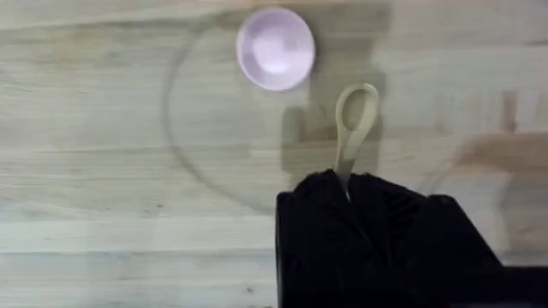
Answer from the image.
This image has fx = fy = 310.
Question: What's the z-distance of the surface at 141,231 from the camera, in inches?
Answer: It's 15.8 in away.

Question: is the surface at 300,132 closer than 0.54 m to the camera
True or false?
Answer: true

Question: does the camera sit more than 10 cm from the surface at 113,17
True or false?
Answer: true

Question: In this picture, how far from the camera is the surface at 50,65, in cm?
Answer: The depth is 34.5 cm.

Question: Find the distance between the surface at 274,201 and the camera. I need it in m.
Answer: Roughly 0.380 m from the viewpoint.

